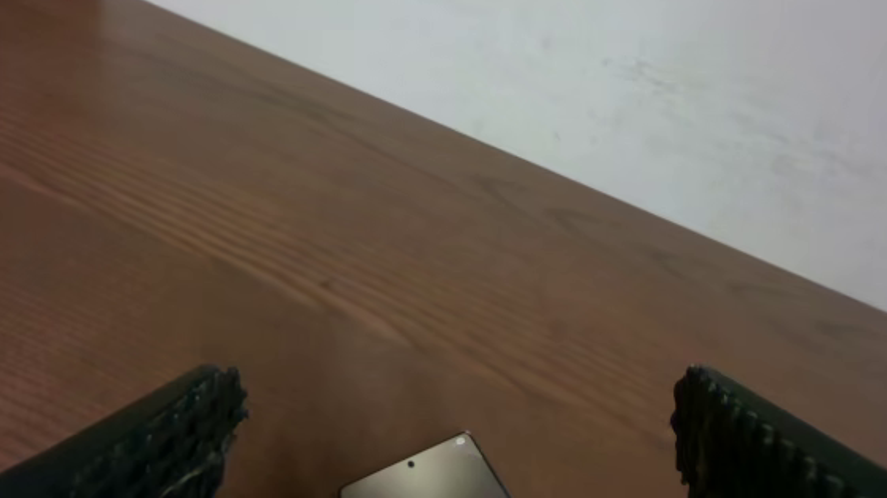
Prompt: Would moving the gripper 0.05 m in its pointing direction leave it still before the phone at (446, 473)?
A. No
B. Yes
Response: B

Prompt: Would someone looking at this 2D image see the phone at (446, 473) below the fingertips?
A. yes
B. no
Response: A

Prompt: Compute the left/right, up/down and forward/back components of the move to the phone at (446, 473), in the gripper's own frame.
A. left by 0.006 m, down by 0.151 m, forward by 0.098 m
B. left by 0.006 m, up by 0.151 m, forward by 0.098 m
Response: A

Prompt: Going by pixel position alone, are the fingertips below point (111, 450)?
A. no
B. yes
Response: A

